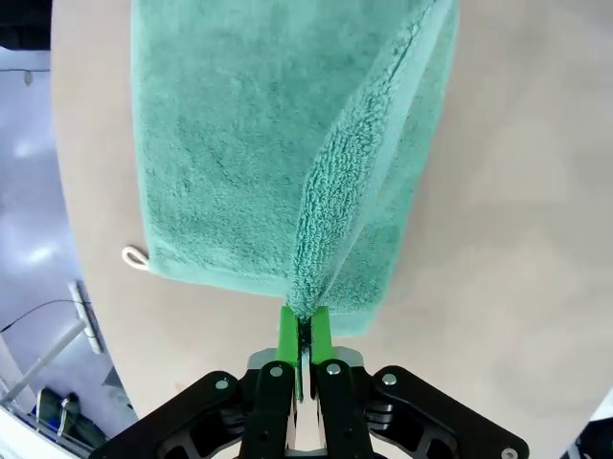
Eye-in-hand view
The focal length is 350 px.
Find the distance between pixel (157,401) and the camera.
38.0 centimetres

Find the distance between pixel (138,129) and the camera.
24.2 centimetres

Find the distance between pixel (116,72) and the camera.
22.7 centimetres

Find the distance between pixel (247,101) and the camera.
21.8 centimetres

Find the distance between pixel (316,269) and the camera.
14.3 centimetres

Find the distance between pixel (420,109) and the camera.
19.8 centimetres

